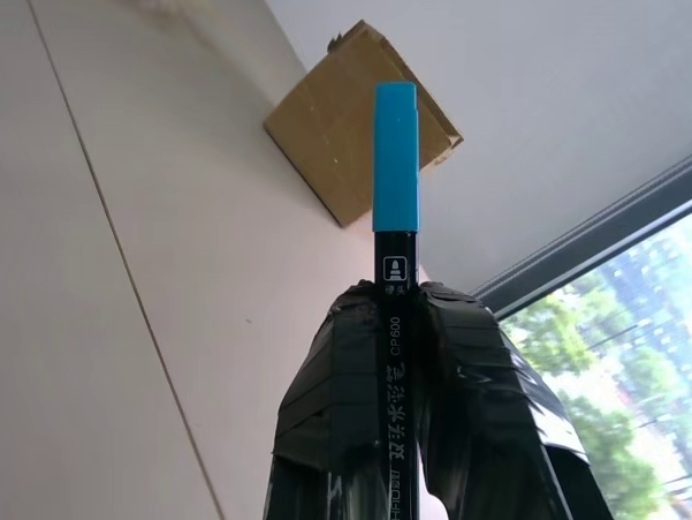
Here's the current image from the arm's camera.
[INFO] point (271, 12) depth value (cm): 80.4
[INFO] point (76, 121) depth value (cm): 27.6
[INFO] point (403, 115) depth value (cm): 10.0
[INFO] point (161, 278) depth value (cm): 25.5
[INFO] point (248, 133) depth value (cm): 45.4
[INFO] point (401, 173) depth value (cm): 9.6
